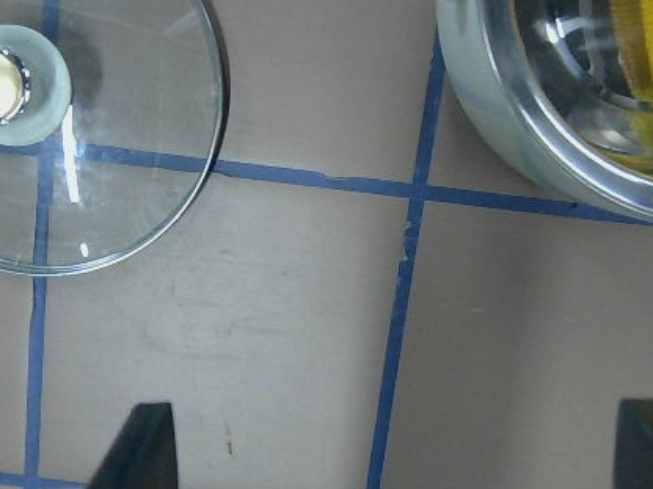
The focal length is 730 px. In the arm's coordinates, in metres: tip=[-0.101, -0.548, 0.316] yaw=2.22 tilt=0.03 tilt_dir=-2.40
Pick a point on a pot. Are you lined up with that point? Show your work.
Pot: pixel (545, 99)
Going straight down, the gripper lands at: (372, 217)
Offset right in the image ≈ 0.075 m
Offset up in the image ≈ 0.070 m
Image right, in the arm's axes = (cos(yaw), sin(yaw)) = (cos(2.22), sin(2.22)) = (-0.605, 0.797)
Image up, in the arm's axes = (-sin(yaw), cos(yaw)) = (-0.797, -0.605)
Move = offset right × image right + offset up × image up = 0.075 × (-0.605, 0.797) + 0.070 × (-0.797, -0.605) = (-0.101, 0.017) m
Target = tip + move = (-0.101, -0.548) + (-0.101, 0.017) = (-0.202, -0.531) m
Distance to move = √((-0.101)² + 0.017²) = 0.102 m
Lined up (within 0.02 m)? 0.102 ≥ 0.02, so no
